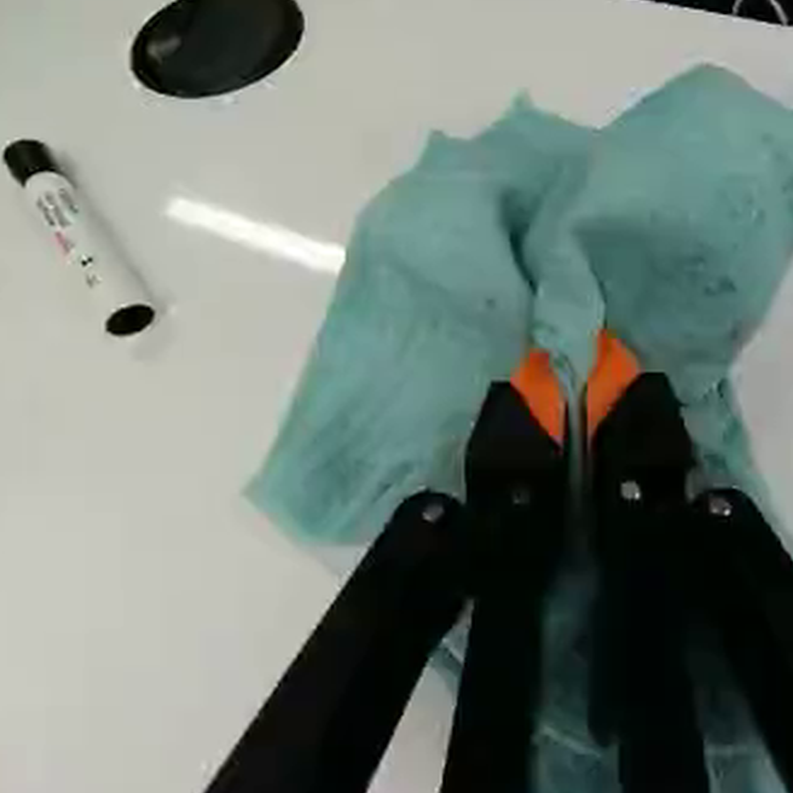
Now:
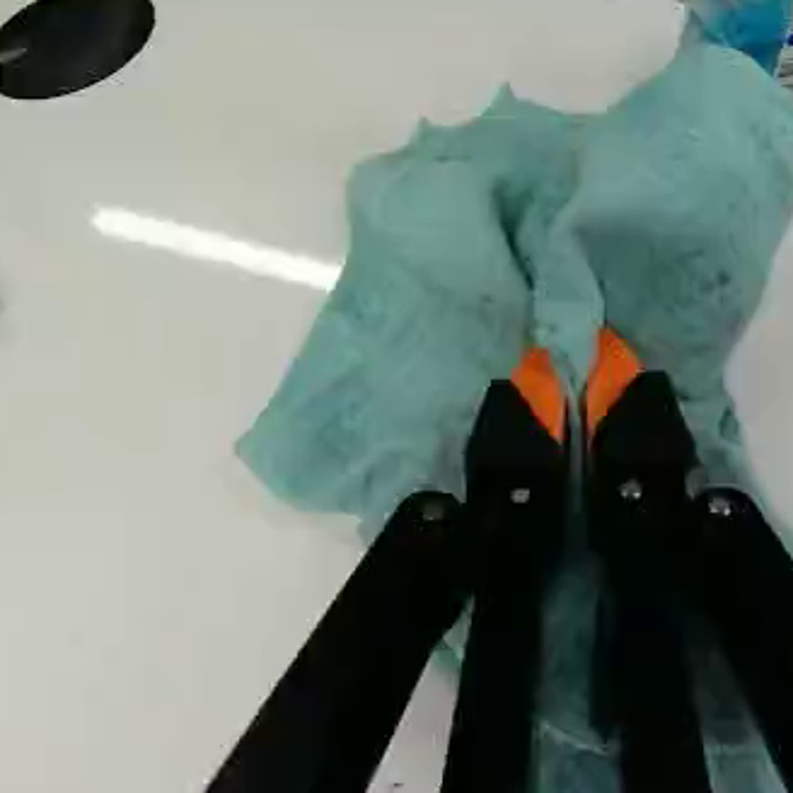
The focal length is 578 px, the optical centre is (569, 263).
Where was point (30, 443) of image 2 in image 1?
[201, 457]
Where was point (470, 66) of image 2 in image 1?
[627, 92]
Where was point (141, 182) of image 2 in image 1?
[301, 191]
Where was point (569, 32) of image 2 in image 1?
[726, 62]
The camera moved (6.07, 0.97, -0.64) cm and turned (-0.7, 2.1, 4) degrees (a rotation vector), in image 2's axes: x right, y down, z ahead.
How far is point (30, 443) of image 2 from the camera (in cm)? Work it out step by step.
In image 1: (201, 457)
Lens distortion: too large to triangulate
Depth by eye ≈ 19.9 cm
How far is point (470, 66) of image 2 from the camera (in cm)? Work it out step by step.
In image 1: (627, 92)
Lens distortion: small
Corrected for the turn = (627, 92) rotated by (0.7, -2.1, -4) degrees = (594, 82)
Parallax in x = 594 − 470 = 124 px
Pixels from centre = 594 − 569 = 25 px
Depth = (focal length × move right − pixels from centre × move ahead) ÷ parallax = (578 × 6.07 − 25 × (-0.64)) ÷ 124 = (3508.46 − (-16)) ÷ 124 = 3524.46 ÷ 124 = 28.4 cm
